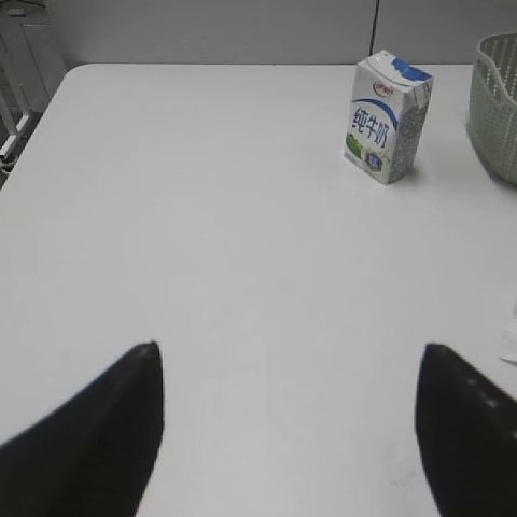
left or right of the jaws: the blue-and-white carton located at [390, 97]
To grasp the blue-and-white carton located at [390, 97], the jaws have to slide right.
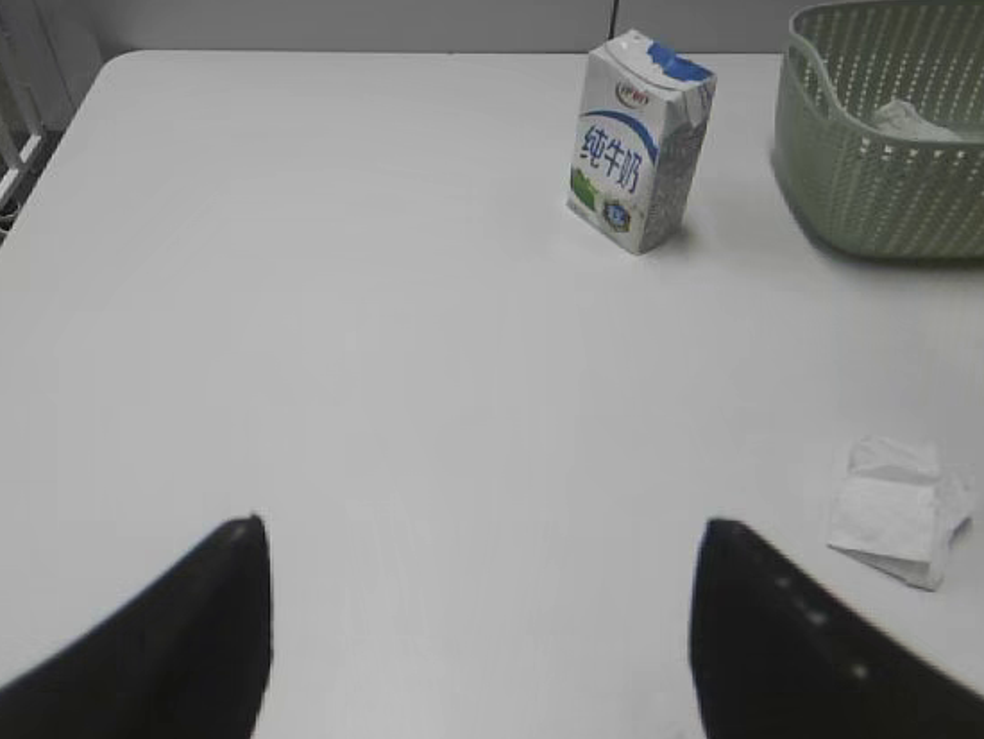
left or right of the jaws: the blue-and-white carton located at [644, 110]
To grasp the blue-and-white carton located at [644, 110], the jaws have to slide right.
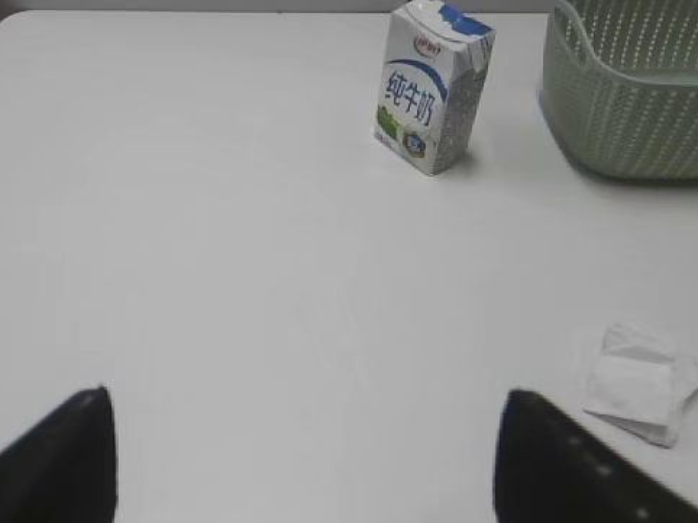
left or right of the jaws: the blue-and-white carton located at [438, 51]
To grasp the blue-and-white carton located at [438, 51], the jaws have to slide right.
